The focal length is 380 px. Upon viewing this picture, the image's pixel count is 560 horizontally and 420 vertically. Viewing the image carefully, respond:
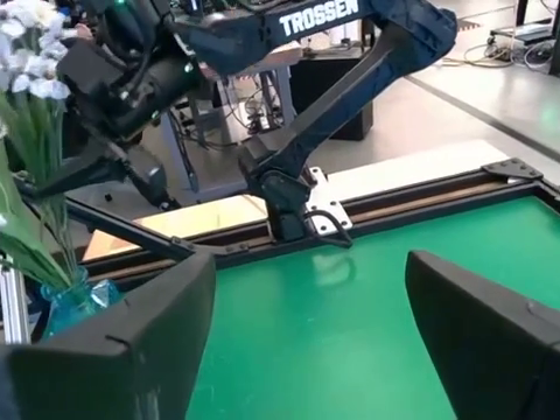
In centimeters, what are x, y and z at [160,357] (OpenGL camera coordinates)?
(-2.1, -2.6, -6.7)

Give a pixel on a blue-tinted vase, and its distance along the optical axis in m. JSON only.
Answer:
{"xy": [76, 306], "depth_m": 0.390}

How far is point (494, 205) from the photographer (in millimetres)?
553

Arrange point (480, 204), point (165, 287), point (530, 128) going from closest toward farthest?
point (165, 287)
point (480, 204)
point (530, 128)

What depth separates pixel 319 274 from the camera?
0.503 m

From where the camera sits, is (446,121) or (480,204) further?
(446,121)

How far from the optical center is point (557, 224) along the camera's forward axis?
0.501 meters

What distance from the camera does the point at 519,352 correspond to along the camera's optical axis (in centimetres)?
6.5

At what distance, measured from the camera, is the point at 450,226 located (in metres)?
0.532

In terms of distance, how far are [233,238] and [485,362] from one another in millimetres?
521

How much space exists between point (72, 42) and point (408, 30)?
35.2 cm

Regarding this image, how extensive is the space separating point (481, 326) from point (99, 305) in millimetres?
412

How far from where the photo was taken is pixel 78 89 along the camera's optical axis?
30.8 centimetres

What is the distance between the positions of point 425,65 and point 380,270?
258 mm

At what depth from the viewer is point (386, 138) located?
252.0 cm

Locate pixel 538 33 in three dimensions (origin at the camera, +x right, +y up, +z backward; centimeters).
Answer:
(215.5, 147.4, -315.5)

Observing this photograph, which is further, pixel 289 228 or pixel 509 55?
pixel 509 55

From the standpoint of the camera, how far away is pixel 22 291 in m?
0.484
